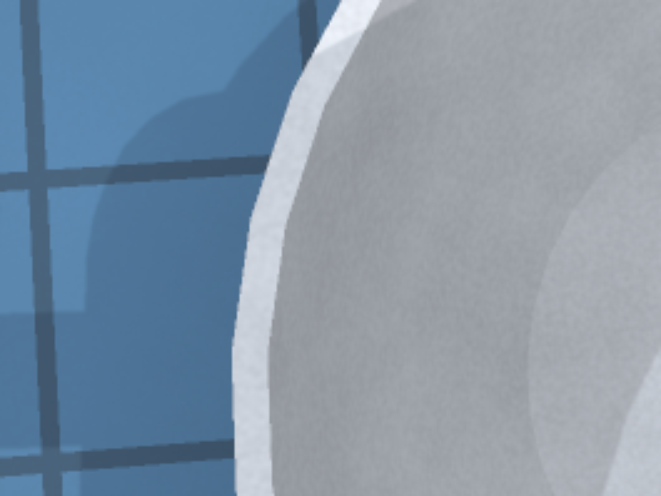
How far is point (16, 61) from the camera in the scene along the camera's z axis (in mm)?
144

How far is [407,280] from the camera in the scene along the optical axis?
12.2 centimetres

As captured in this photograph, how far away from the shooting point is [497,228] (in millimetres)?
131

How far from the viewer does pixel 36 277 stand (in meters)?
0.142

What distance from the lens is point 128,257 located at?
0.142 m

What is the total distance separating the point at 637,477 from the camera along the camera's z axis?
135 millimetres
